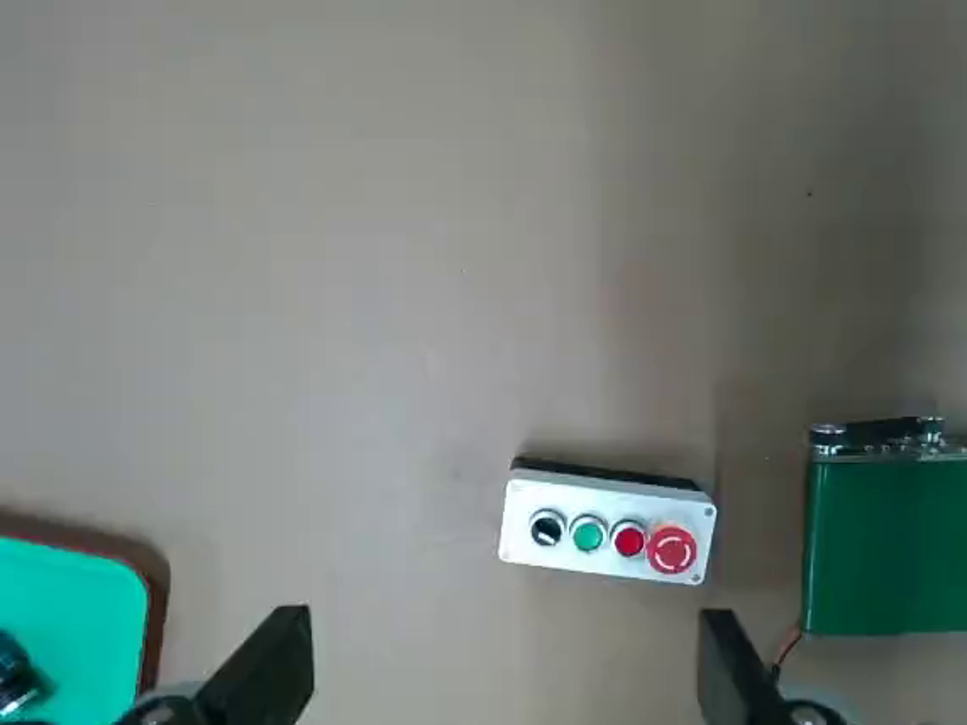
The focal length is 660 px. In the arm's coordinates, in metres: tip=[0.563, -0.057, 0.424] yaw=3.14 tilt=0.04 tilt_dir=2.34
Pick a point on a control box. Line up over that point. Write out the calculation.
Control box: pixel (573, 519)
Where the gripper would land: (529, 388)
Error right in the image: about 0.035 m
Error up in the image: about -0.097 m
Image right, in the arm's axes = (cos(yaw), sin(yaw)) = (cos(3.14), sin(3.14)) = (-1.000, 0.002)
Image up, in the arm's axes = (-sin(yaw), cos(yaw)) = (-0.002, -1.000)
Move = error right * image right + error up * image up = 0.035 * (-1.000, 0.002) + (-0.097) * (-0.002, -1.000) = (-0.035, 0.097) m
Target = tip + move = (0.563, -0.057) + (-0.035, 0.097) = (0.528, 0.040) m
Distance to move = sqrt((-0.035)^2 + 0.097^2) = 0.103 m
Lined up already (within 0.02 m)? 0.103 >= 0.02, so no
